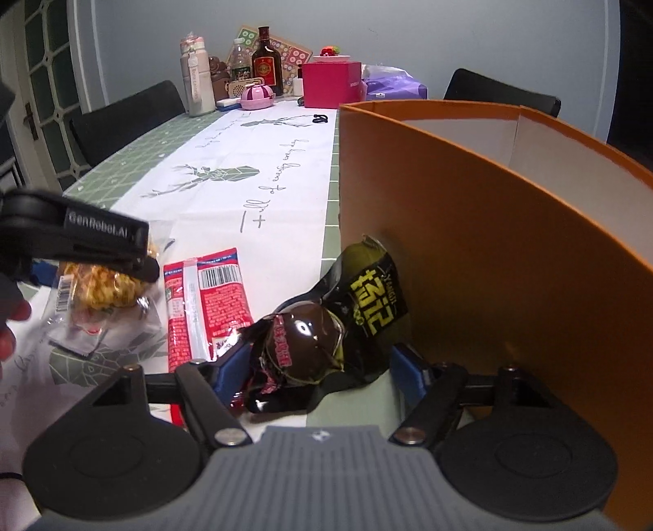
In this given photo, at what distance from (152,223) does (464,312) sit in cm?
30.0

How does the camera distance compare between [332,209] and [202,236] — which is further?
[332,209]

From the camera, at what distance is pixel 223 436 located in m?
0.055

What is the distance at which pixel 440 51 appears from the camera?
29.06 inches

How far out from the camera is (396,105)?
167mm

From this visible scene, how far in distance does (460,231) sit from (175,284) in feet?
0.604

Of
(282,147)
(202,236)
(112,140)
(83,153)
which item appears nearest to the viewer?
(202,236)

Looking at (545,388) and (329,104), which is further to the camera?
(329,104)

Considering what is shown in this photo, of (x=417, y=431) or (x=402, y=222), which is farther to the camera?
(x=402, y=222)

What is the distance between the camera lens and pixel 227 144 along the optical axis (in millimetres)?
473

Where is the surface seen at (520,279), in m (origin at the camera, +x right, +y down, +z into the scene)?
(0.067, 0.001, 0.088)

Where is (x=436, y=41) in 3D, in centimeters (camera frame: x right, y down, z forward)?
(36.6, -75.1, 71.4)

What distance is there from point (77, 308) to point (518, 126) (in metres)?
0.404

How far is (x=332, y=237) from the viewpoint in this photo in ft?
0.827

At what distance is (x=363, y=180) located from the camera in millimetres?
157

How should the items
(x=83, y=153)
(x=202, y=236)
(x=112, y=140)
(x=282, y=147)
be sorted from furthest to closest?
1. (x=112, y=140)
2. (x=83, y=153)
3. (x=282, y=147)
4. (x=202, y=236)

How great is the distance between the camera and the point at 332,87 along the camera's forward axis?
61.3cm

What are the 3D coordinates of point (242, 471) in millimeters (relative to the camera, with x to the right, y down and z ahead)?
(-14, 35, 45)

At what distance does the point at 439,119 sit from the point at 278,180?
0.205m

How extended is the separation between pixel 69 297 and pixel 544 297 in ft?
0.853

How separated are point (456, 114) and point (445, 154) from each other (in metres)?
0.131

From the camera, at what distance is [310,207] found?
0.950 ft

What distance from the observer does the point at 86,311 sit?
164mm
